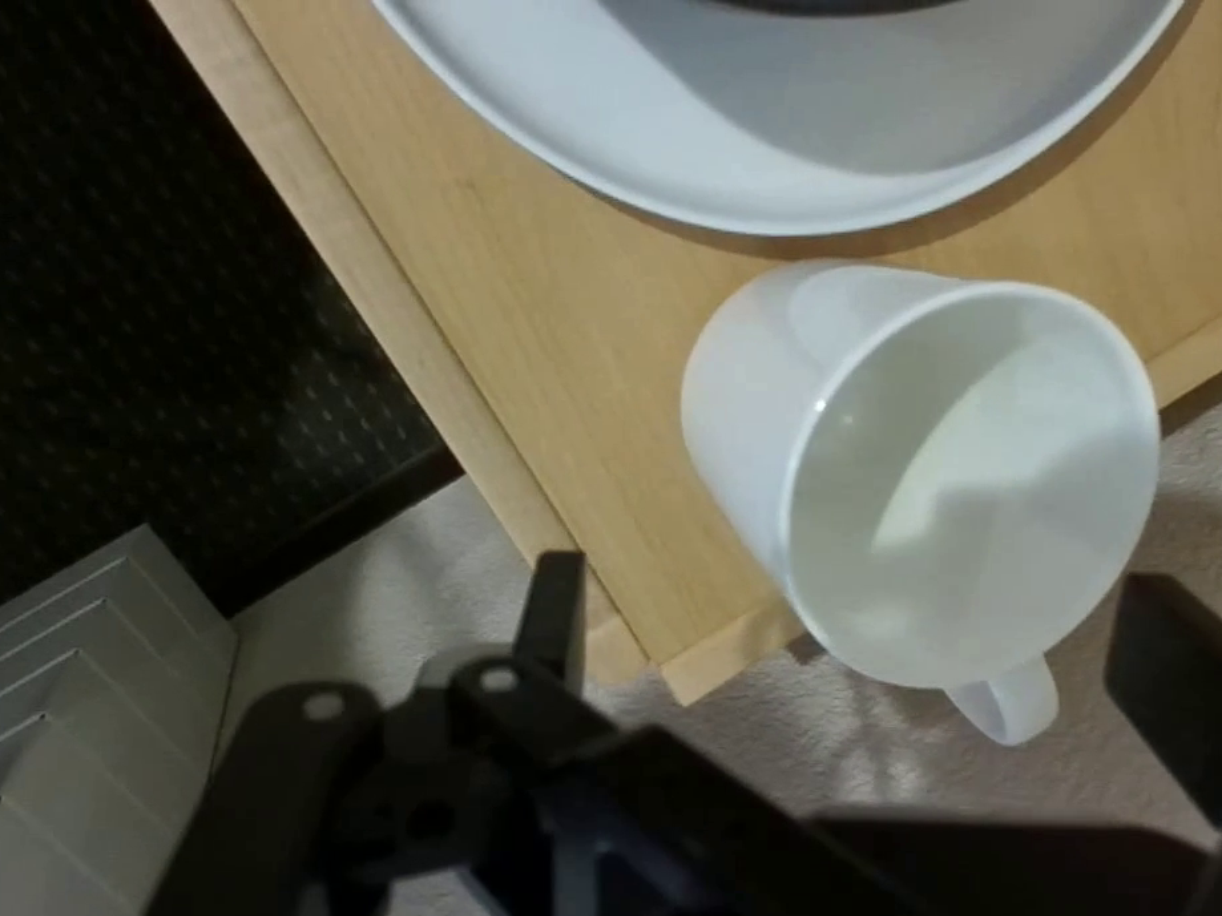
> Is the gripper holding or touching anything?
It doesn't appear to be holding anything.
> Estimate the cup seen at (749,387)'s real width, not how big it looks in the image.
About 86 millimeters
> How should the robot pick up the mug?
Grip it gently by the handle or around its sides, and keep it steady because it sits near the edge.
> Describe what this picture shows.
A black gripper is near the corner of a light wooden surface that holds an empty white mug and a round white plate with a dark object on it, with a pale textured surface, a dark patterned panel and a ridged white object around it.
